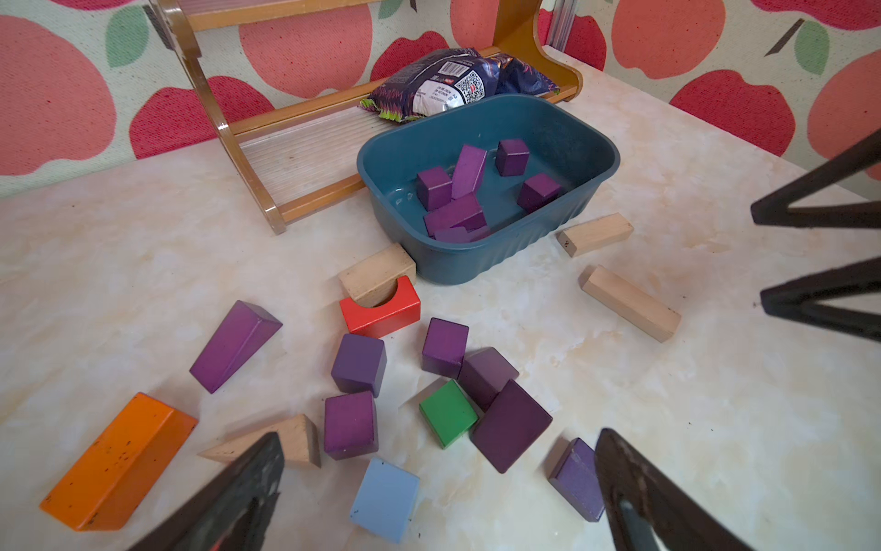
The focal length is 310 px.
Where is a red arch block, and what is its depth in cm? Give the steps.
Location: (381, 320)
Edge pixels: (346, 324), (418, 296)
Size in pixels = √((418 - 346)² + (324 - 296)²) = 77 px
Actual size ≈ 5.7 cm
Depth = focal length · actual size / size in pixels = 310 · 5.7 / 77 = 22.9 cm
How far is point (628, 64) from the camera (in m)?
0.608
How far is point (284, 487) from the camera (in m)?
0.192
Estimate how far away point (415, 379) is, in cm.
23.4
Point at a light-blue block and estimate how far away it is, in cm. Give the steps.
Location: (383, 503)
Edge pixels: (358, 489), (412, 511)
Size in pixels = √((412 - 358)² + (511 - 489)²) = 58 px
Actual size ≈ 3.1 cm
Depth = focal length · actual size / size in pixels = 310 · 3.1 / 58 = 16.6 cm
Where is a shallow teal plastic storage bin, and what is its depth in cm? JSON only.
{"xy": [573, 154], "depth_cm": 34.0}
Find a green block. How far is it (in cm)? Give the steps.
Location: (448, 412)
Edge pixels: (430, 425), (467, 401)
Size in pixels = √((467 - 430)² + (425 - 401)²) = 44 px
Actual size ≈ 2.9 cm
Depth = focal length · actual size / size in pixels = 310 · 2.9 / 44 = 20.4 cm
